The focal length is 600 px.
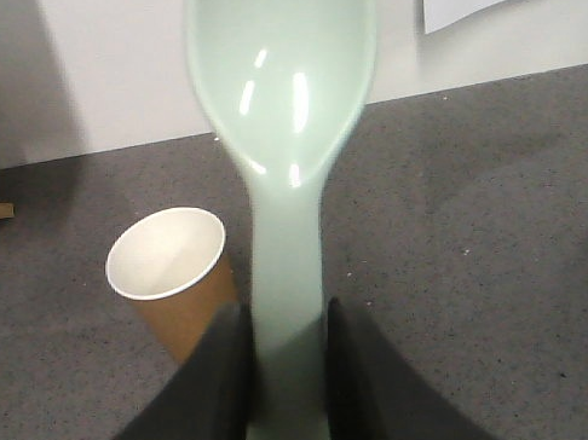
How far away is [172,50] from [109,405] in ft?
1.343

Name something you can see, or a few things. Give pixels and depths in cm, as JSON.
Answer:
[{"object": "spoon", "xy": [282, 71], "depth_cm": 12.8}]

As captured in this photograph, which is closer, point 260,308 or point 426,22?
point 260,308

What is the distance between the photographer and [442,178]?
25.00 inches

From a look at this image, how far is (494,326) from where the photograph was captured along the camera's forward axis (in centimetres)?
49.4

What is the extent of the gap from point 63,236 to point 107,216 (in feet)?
0.171

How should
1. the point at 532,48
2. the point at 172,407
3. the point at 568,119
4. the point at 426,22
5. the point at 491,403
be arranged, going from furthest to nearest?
the point at 532,48 → the point at 568,119 → the point at 426,22 → the point at 491,403 → the point at 172,407

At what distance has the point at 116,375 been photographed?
0.528 meters

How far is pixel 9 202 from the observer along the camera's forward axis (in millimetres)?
751

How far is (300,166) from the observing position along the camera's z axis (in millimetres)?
121

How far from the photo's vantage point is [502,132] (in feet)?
2.203

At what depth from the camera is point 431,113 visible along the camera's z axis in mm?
723

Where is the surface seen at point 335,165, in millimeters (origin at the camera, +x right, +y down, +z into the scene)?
(49, -64, 686)

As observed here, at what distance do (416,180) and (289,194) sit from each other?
0.538 meters

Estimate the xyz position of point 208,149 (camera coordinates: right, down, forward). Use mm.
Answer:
(-109, -91, 757)

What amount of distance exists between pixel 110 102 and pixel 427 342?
49.6 centimetres

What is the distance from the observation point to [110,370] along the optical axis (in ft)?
1.753

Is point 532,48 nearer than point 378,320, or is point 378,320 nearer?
point 378,320
